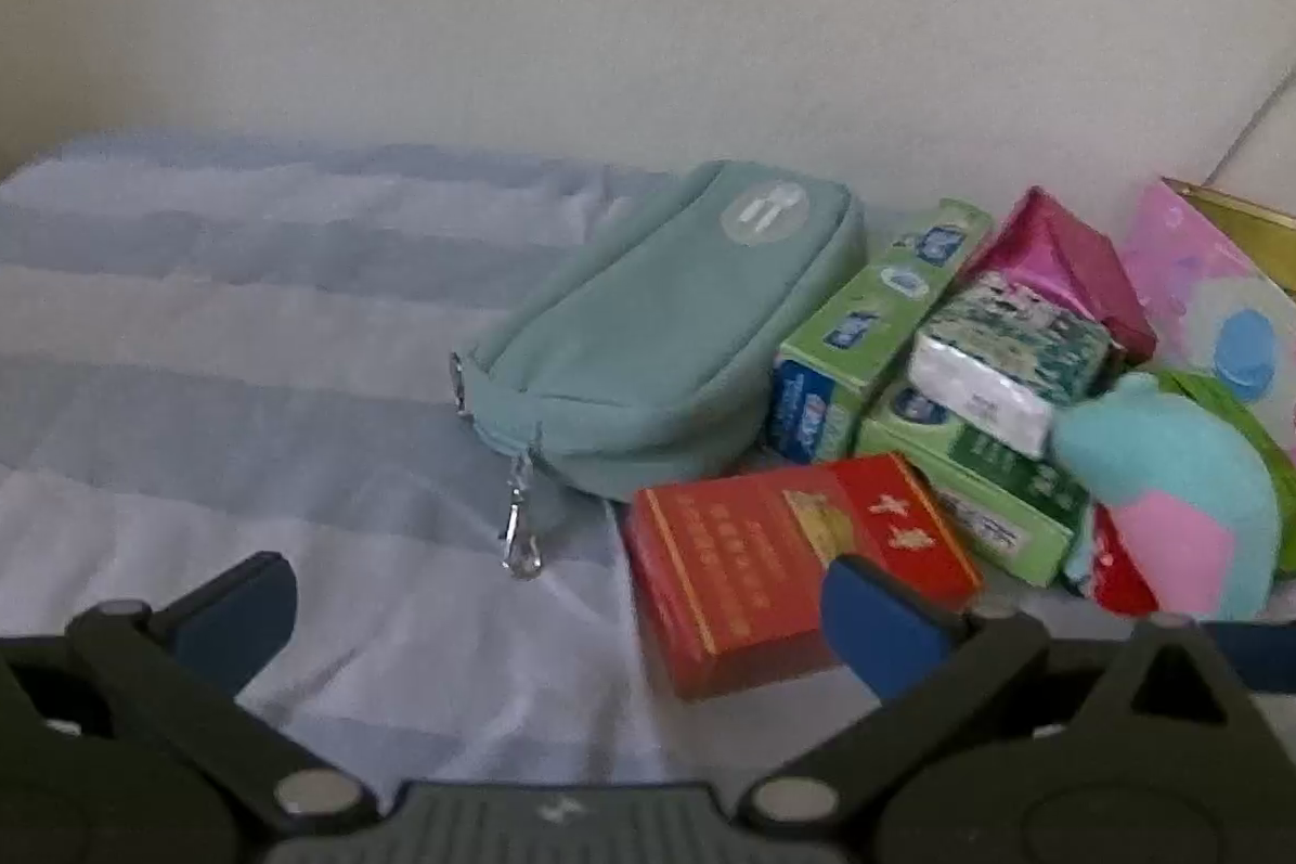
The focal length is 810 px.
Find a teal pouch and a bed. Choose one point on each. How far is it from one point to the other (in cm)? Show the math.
Teal pouch: pixel (663, 325), depth ≈ 24.4 cm
Bed: pixel (143, 347), depth ≈ 27.2 cm
Difference across the image ≈ 18.6 cm
Depth difference = 27.2 - 24.4 = 2.8 cm
Total distance = sqrt(difference across the image^2 + depth difference^2) = sqrt(18.6^2 + 2.8^2) = 18.8 cm
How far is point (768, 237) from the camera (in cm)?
29.1
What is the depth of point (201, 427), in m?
0.242
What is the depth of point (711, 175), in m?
0.339
